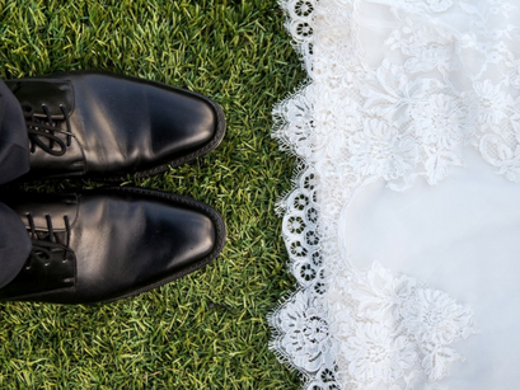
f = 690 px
I'd like the distance from the camera to the pair of black dress shoes. Tell me briefly.
Maybe 65.4 cm.
how far apart point (165, 99) and the groom's shoe at (109, 243)
Answer in a sentence.
I get 14.6 cm.
What depth does the camera see the groom's shoe at (109, 243) at? Answer in a sentence.
Its depth is about 65.1 cm.
What's the depth to point (369, 272)? Answer in a sentence.
It's roughly 60.8 cm from the lens.
what is distance between point (271, 191) and the pair of black dress shoes at (115, 215)
Answer in a sentence.
I'd say 15.2 cm.
I want to know how far point (205, 145) is from the camera. Tell me briefly.
Maybe 66.7 cm.
I'm checking: point (165, 99) further than 40 cm from the camera?
yes
